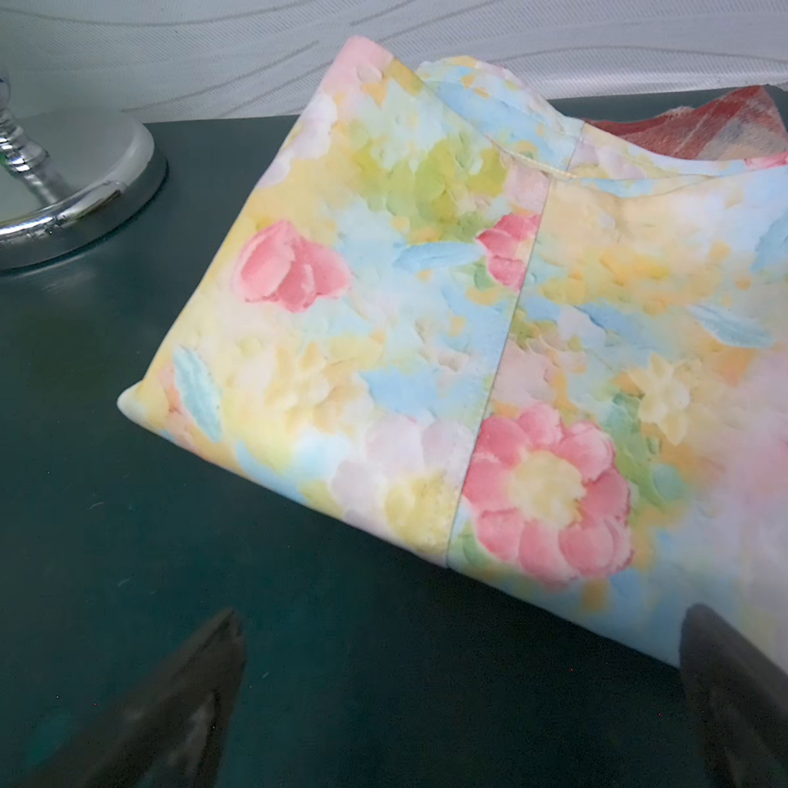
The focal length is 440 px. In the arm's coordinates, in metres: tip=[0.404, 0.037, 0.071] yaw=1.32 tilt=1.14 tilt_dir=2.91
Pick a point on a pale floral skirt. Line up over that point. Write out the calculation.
Pale floral skirt: pixel (561, 326)
Where the gripper would land: (454, 684)
Offset right in the picture ~ 0.041 m
Offset up in the picture ~ 0.100 m
Picture right, in the arm's axes = (cos(yaw), sin(yaw)) = (cos(1.32), sin(1.32)) = (0.248, 0.969)
Picture up, in the arm's axes = (-sin(yaw), cos(yaw)) = (-0.969, 0.248)
Move = offset right * picture right + offset up * picture up = 0.041 * (0.248, 0.969) + 0.100 * (-0.969, 0.248) = (-0.087, 0.065) m
New position = tip + move = (0.404, 0.037) + (-0.087, 0.065) = (0.317, 0.102) m
Length of the move = sqrt((-0.087)**2 + 0.065**2) = 0.109 m
Lined up already (within 0.02 m)? 0.109 >= 0.02, so no
